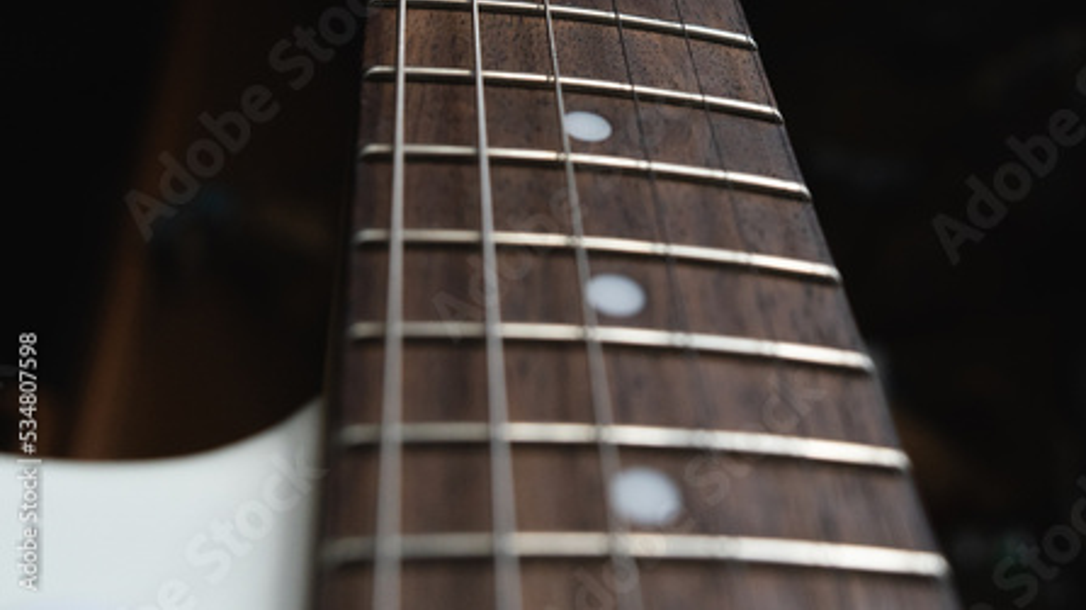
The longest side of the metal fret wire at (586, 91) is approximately 1.9in.
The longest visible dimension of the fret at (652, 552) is 2.3in.
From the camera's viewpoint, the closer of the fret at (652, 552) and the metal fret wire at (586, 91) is the fret.
